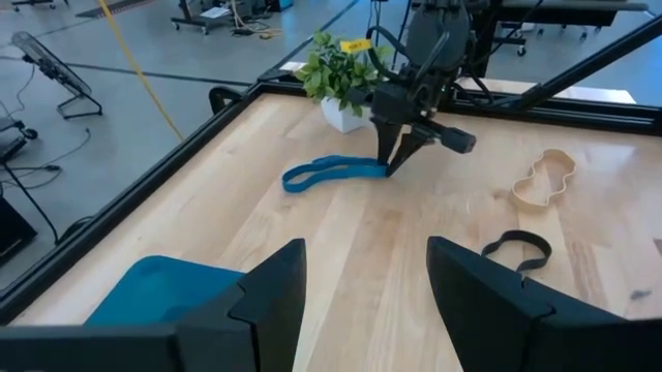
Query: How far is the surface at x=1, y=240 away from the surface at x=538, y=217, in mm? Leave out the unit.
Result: 1983
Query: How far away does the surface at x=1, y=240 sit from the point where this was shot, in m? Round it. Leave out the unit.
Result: 1.43
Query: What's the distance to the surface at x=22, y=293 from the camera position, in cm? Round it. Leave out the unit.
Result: 34
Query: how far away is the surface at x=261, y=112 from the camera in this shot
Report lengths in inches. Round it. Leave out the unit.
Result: 25
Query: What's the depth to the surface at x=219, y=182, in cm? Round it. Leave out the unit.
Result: 48
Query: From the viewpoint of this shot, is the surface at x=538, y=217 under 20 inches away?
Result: yes
